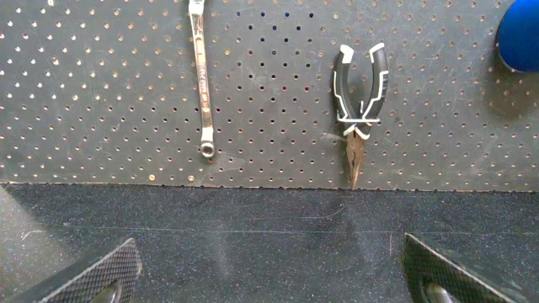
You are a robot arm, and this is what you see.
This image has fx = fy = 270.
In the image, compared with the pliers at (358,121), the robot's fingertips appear lower.
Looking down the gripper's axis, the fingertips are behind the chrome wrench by 23.3 centimetres.
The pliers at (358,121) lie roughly 23.1 centimetres from the fingertips.
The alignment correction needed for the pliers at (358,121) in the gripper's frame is 8.8 centimetres to the right and 2.7 centimetres down.
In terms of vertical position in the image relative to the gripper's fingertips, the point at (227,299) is further down.
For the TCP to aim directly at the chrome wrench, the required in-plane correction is 8.4 centimetres to the left and 7.5 centimetres up.
